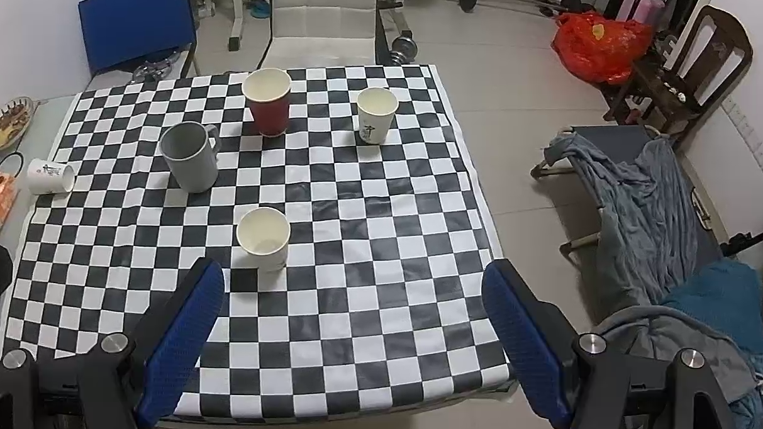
1. Suppose I mirror this picture across its horizontal axis. Would the grey mug seen at 189,145 then appear on the right or left?
left
2. After turning the image a quarter turn clockwise, would the white paper cup seen at 377,103 sit below or above the grey mug seen at 189,145?
below
